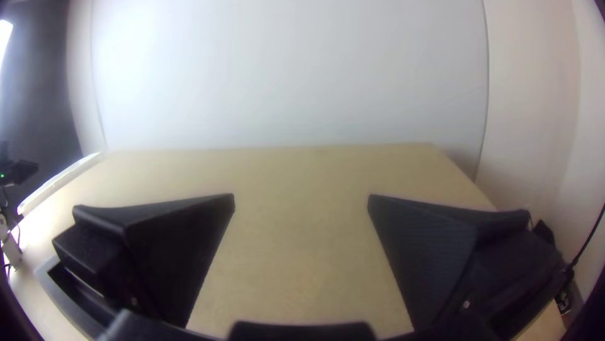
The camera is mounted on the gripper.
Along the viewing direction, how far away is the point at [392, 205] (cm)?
8.2 centimeters
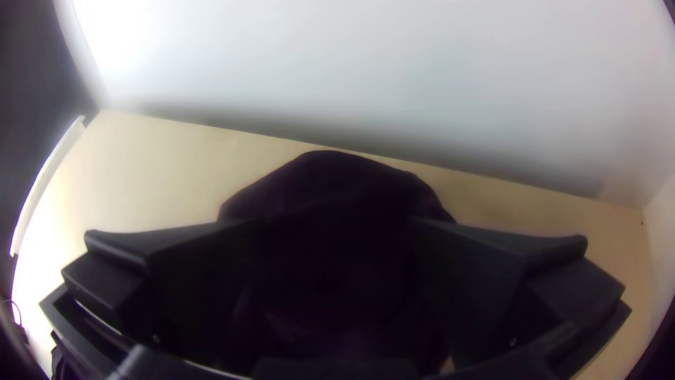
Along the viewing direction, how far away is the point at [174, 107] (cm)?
49.5 centimeters
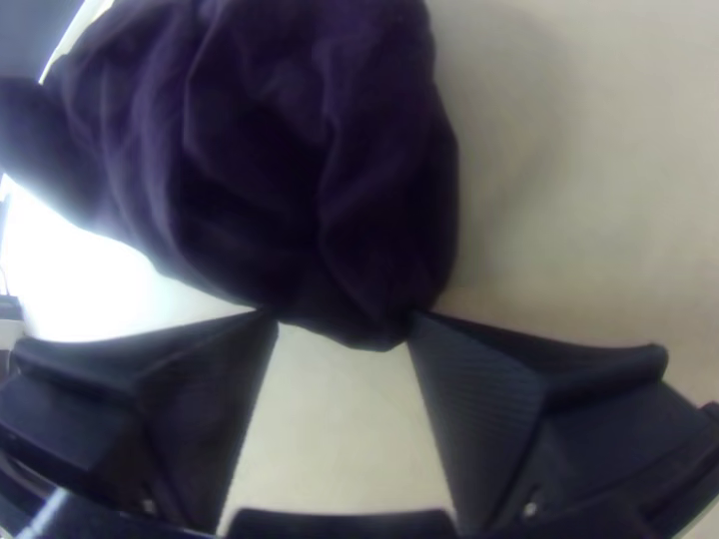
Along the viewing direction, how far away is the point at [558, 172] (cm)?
11.4 centimeters
